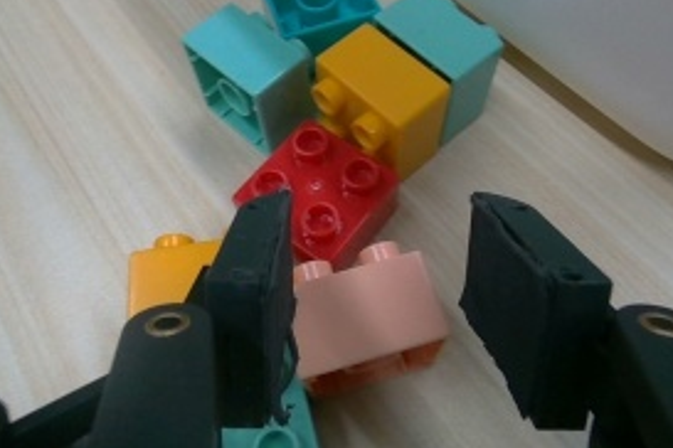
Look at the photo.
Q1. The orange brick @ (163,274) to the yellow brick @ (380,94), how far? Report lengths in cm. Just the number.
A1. 6.7

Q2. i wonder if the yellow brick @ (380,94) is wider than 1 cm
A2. yes

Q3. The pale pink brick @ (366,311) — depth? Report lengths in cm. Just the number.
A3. 9.6

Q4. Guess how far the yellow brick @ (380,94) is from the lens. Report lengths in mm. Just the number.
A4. 134

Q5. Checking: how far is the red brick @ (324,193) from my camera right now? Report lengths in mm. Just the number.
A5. 135

